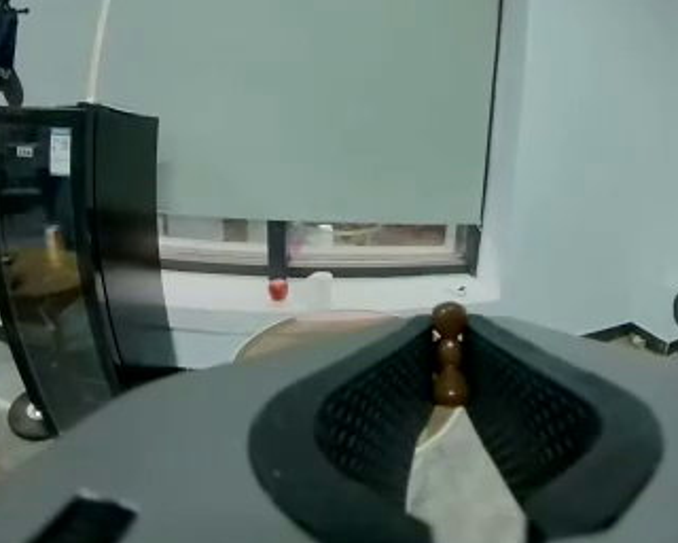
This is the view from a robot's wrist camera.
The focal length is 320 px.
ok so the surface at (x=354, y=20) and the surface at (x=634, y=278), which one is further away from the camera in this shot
the surface at (x=634, y=278)
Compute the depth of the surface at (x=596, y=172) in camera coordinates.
about 1.08 m
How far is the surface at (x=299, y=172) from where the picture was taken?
about 1.27 m
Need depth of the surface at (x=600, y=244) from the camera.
about 1.22 m
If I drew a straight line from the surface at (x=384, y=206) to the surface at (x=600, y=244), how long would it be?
about 1.07 m
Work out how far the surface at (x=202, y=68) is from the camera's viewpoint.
about 1.12 m
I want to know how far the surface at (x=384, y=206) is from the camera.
about 1.33 m
